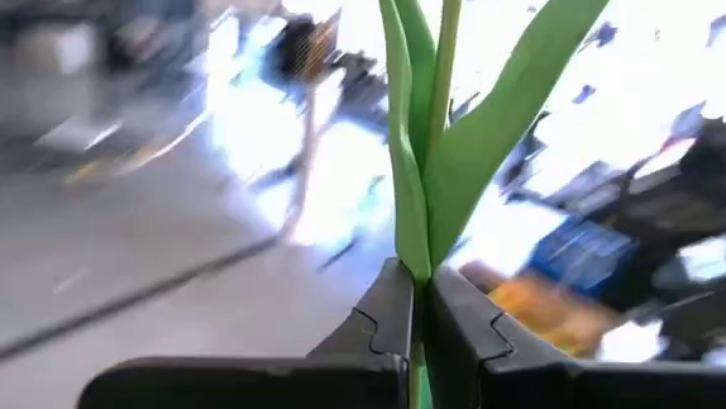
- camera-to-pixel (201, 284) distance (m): 2.1
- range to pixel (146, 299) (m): 1.9
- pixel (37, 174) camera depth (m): 2.8
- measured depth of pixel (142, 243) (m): 2.3
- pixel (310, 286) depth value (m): 2.2
